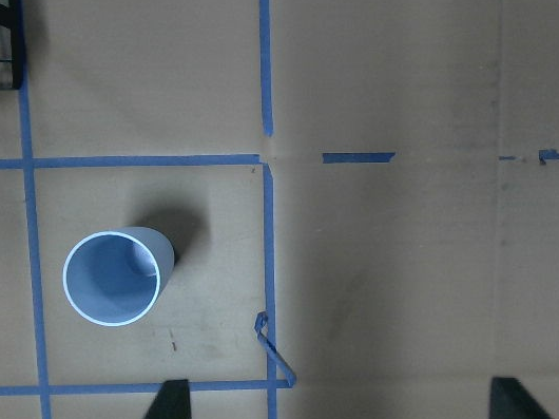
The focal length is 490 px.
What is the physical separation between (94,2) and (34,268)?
0.899ft

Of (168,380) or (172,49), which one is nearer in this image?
(172,49)

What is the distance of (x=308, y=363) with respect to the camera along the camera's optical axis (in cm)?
52.0

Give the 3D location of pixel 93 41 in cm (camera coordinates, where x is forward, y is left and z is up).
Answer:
(48.7, 18.2, 16.5)

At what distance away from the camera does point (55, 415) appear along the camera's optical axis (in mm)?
534

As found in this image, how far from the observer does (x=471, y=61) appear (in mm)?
478

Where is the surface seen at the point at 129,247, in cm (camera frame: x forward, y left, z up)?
(50.8, 15.3, -3.9)

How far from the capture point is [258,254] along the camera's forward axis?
1.666 ft

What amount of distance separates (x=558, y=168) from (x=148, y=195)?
1.384ft

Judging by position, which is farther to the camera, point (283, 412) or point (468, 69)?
point (283, 412)

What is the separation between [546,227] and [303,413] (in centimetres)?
32.4

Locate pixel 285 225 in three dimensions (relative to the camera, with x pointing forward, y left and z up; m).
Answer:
(0.503, -0.006, -0.016)

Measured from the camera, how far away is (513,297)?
0.505m

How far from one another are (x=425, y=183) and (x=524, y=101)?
5.07 inches

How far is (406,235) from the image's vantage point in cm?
50.1

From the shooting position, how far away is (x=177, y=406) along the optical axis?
5.26 inches

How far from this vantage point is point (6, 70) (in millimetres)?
488

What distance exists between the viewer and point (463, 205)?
19.49 inches

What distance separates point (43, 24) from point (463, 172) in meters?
0.442

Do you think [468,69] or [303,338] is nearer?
[468,69]

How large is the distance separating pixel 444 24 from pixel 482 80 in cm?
6.8
